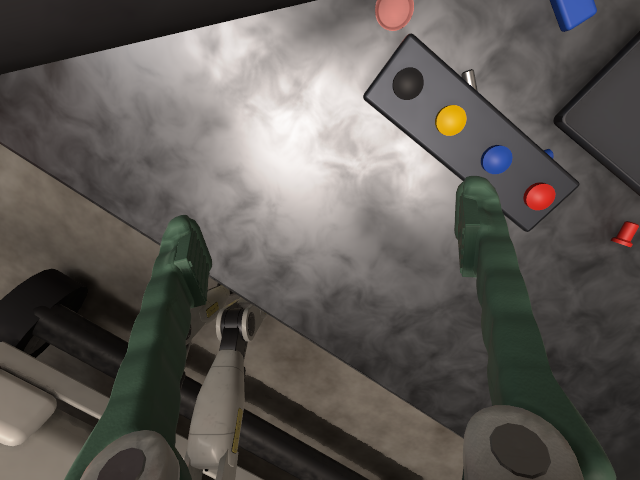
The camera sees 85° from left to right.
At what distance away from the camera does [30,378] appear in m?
1.16

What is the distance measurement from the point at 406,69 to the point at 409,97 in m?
0.03

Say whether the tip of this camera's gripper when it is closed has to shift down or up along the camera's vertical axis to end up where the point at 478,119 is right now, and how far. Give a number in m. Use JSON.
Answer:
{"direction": "up", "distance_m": 0.142}

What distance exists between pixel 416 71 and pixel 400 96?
0.104 feet

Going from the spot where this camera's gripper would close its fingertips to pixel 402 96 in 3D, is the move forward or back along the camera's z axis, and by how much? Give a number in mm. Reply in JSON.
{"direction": "forward", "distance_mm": 243}

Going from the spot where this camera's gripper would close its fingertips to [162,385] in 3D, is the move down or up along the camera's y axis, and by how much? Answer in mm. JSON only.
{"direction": "down", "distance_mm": 49}

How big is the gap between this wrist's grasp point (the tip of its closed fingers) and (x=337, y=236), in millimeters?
397

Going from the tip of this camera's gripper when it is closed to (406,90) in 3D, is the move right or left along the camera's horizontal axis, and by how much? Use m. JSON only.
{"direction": "right", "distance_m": 0.100}

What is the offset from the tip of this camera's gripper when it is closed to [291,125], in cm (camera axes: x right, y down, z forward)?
(-4.5, -16.0, 33.2)

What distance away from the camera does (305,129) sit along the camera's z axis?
0.51 meters

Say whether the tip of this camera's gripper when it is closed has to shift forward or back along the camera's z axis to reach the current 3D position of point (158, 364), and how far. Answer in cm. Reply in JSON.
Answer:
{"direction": "back", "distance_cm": 7.7}

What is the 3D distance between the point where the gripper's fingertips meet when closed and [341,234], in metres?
0.40

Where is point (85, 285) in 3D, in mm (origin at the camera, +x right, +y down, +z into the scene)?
(-1077, 209, 1594)

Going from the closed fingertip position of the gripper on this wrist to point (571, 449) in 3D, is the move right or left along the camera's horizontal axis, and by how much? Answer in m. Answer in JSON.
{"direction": "right", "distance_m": 0.041}

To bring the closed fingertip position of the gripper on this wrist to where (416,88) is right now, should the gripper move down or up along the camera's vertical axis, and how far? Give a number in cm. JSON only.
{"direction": "up", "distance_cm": 17.2}

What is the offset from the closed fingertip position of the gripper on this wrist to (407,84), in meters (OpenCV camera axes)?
(0.100, -0.175, 0.232)

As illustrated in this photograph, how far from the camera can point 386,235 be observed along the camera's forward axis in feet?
1.86

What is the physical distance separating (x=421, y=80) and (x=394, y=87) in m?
0.03

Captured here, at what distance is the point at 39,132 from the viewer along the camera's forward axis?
538 millimetres

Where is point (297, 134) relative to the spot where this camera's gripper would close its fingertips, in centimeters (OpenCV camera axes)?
(-3.6, -14.8, 33.7)
